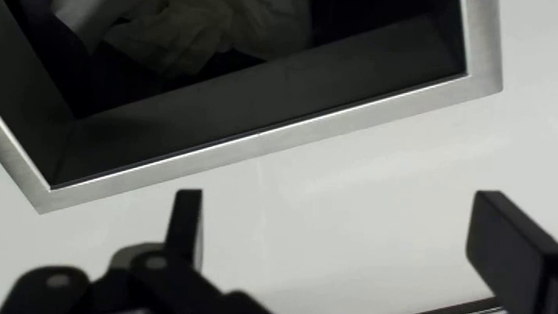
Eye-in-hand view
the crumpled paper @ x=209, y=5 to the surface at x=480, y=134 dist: 27 cm
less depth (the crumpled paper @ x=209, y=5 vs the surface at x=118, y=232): The surface at x=118, y=232
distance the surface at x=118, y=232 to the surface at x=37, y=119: 9 cm
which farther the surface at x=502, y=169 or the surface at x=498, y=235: The surface at x=502, y=169
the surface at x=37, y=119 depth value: 35 cm
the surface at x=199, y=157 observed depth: 34 cm
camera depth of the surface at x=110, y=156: 36 cm
